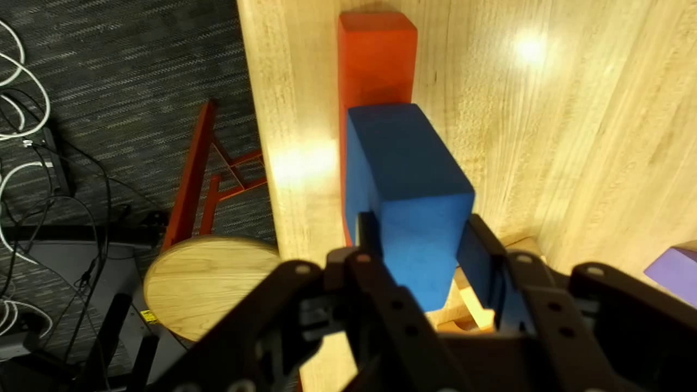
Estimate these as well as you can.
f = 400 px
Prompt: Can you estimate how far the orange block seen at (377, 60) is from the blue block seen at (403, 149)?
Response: 6.1 centimeters

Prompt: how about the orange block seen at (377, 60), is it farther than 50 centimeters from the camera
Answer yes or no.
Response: no

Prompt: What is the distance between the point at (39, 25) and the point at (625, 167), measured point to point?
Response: 135.2 centimeters

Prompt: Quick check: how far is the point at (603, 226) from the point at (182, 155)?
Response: 130.0 centimeters

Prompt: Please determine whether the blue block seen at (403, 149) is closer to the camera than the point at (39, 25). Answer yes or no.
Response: yes

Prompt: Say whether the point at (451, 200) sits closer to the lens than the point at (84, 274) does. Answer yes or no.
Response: yes

